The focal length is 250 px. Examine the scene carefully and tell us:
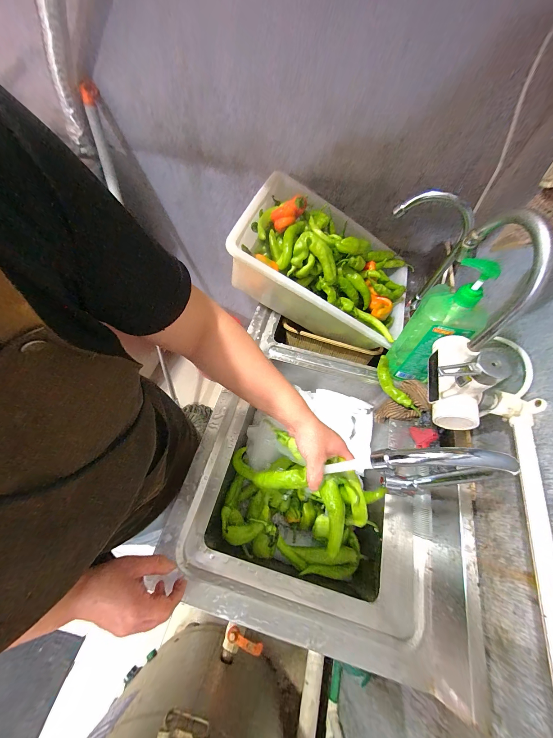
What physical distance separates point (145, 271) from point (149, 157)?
0.90m

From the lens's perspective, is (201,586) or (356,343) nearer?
(201,586)

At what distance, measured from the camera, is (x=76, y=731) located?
87.3cm

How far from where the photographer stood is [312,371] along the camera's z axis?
62.7 centimetres

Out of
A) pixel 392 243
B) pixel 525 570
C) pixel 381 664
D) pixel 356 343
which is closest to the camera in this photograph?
pixel 525 570

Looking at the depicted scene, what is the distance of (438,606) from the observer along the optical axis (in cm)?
40.8

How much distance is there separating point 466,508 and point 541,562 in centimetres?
11.9

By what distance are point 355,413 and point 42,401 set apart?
62.5 cm

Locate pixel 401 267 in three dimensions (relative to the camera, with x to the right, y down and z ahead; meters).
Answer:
(0.370, -0.298, 0.748)

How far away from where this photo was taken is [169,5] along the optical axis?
64.9 centimetres

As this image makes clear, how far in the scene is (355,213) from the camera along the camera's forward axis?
0.79 meters

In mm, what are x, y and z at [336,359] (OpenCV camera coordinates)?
(149, -23, 628)

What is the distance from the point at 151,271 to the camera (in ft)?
0.90

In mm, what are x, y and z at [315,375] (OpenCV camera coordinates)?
(98, 17, 645)

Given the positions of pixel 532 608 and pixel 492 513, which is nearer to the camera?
pixel 532 608

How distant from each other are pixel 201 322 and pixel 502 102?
69.3 cm

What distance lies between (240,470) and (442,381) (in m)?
0.42

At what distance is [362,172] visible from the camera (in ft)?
2.16

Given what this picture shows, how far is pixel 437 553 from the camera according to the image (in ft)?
1.44

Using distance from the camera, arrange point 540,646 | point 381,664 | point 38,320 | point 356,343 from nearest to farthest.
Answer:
point 38,320 < point 540,646 < point 381,664 < point 356,343

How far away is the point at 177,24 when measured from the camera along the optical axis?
2.186 ft

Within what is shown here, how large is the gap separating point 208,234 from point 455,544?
117.9 cm
